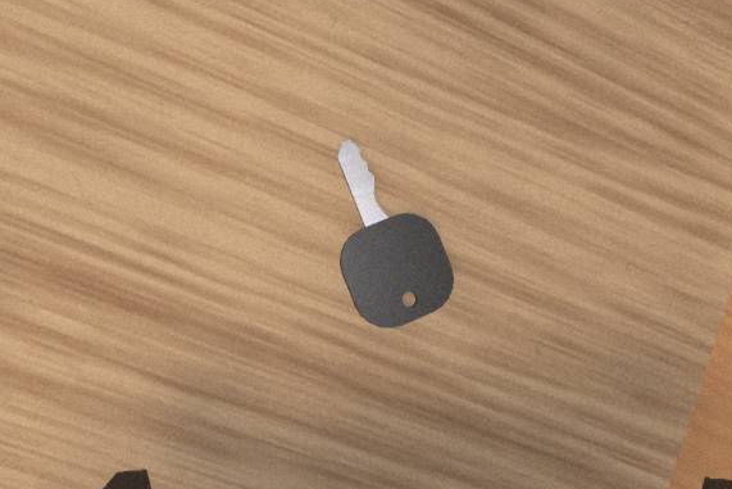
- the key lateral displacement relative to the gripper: 9mm left
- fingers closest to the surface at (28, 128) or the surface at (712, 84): the surface at (28, 128)
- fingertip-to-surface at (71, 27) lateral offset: 84mm left
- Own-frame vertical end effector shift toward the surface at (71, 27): up
